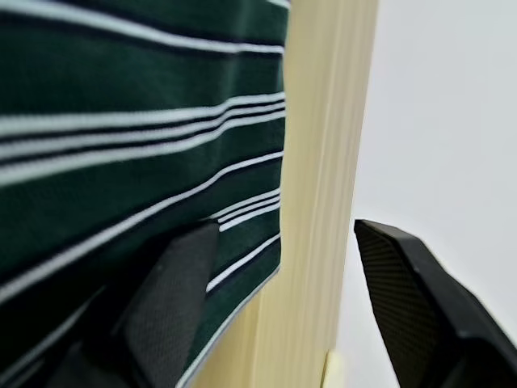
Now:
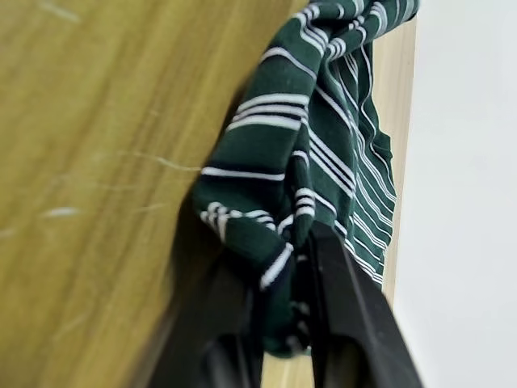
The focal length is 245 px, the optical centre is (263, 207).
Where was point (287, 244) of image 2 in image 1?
moved
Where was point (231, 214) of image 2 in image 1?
moved
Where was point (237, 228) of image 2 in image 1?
moved
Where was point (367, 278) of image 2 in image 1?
on the gripper
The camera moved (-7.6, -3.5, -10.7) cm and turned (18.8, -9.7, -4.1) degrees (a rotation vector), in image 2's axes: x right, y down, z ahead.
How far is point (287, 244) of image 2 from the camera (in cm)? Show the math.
Match in image 1: it moved, so can't triangulate
Depth ~ 6.7 cm
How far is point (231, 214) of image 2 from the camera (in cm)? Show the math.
Match in image 1: it moved, so can't triangulate
Depth ~ 7.0 cm
